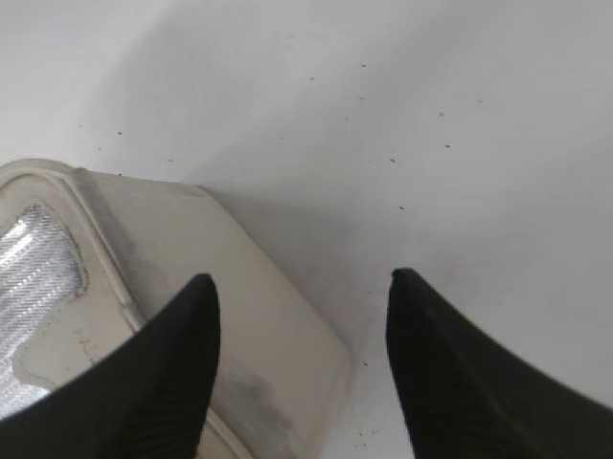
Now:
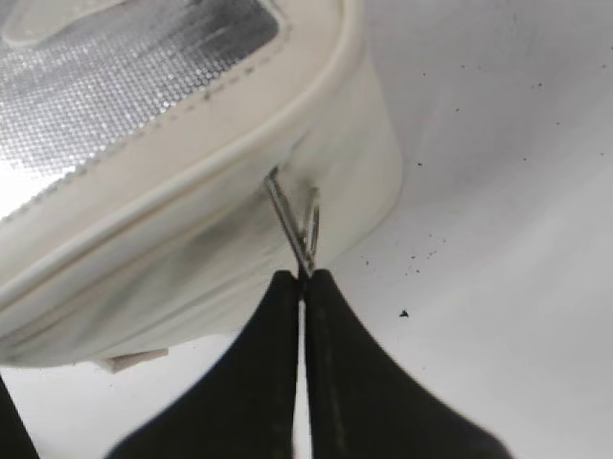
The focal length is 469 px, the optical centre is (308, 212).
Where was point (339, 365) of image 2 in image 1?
on the gripper
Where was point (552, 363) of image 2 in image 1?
out of view
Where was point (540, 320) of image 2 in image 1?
out of view
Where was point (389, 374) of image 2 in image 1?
on the gripper
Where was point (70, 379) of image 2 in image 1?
out of view
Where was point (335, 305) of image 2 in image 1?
on the gripper
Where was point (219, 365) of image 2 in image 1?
on the gripper
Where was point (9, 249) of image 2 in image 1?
out of view
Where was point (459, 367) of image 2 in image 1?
out of view
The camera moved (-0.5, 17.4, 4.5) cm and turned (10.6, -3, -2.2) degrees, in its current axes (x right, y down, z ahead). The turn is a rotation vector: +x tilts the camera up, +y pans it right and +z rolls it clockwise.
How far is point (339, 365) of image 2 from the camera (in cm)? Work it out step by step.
Same point in image 1: it moves with the camera, so can't triangulate
Depth by eye ≈ 7.7 cm
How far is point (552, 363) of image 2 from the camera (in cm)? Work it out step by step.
Same point in image 1: out of view, so can't triangulate
Depth by eye ≈ 17.3 cm
